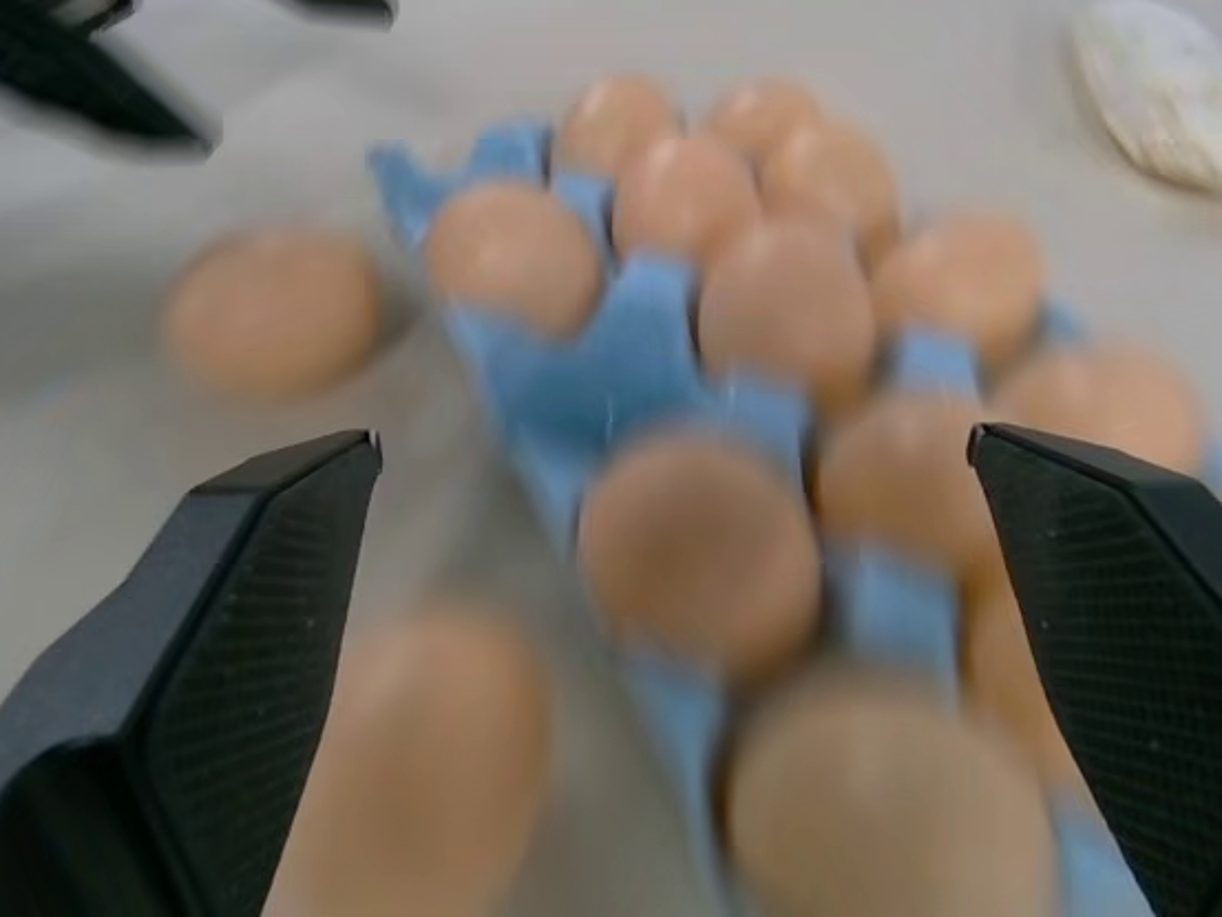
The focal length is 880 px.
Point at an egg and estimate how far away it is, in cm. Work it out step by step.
Location: (699, 557)
Edges: (582, 502), (818, 597)
Size in pixels = √((818 − 582)² + (597 − 502)²) = 254 px
Physical size ≈ 4.5 cm
Depth = focal length × physical size / size in pixels = 880 × 4.5 / 254 = 15.6 cm
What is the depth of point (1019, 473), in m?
0.09
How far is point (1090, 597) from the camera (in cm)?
7.8
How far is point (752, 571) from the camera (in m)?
0.15
